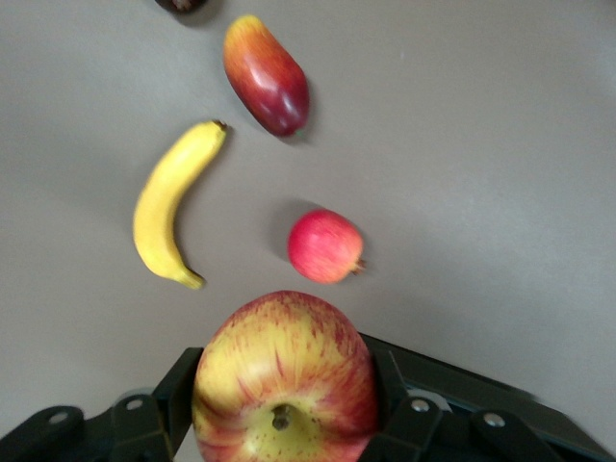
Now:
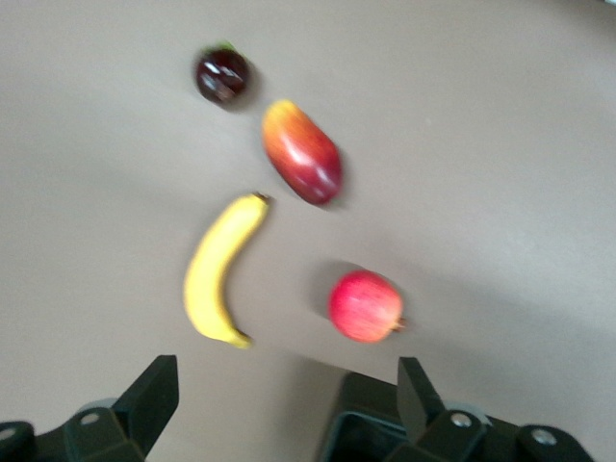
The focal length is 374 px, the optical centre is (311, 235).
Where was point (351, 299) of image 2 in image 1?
[312, 237]
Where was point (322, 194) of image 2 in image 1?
[287, 126]
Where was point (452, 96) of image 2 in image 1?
[430, 30]
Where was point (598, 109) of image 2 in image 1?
[571, 57]
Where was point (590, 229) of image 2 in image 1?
[550, 180]
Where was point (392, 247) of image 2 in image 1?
[356, 188]
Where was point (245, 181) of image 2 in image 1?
[203, 107]
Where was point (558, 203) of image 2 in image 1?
[523, 152]
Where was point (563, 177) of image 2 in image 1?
[531, 126]
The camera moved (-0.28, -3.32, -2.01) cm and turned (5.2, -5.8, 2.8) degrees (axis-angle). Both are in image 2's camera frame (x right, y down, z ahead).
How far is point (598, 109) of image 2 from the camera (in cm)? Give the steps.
Same point in image 1: (571, 57)
Lens distortion: small
With the camera's turn undone = (571, 57) rotated by (-5.2, 5.8, -2.8) degrees = (610, 71)
Shift in y = 71 - 109 = -38 px
Pixels from centre = 71 - 235 = -164 px
Depth = (focal length × move down - pixels from centre × move ahead) / shift = (374 × (-3.32) - (-164) × (-2.01)) / (-38) = (-1241.68 - 329.64) / (-38) = -1571.32 / (-38) = 41.4 cm
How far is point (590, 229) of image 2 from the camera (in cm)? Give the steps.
Same point in image 1: (550, 180)
Lens distortion: small
With the camera's turn undone = (550, 180) rotated by (-5.2, 5.8, -2.8) degrees = (602, 198)
Shift in y = 198 - 229 = -31 px
Pixels from centre = 198 - 235 = -37 px
Depth = (focal length × move down - pixels from centre × move ahead) / shift = (374 × (-3.32) - (-37) × (-2.01)) / (-31) = (-1241.68 - 74.37) / (-31) = -1316.05 / (-31) = 42.5 cm
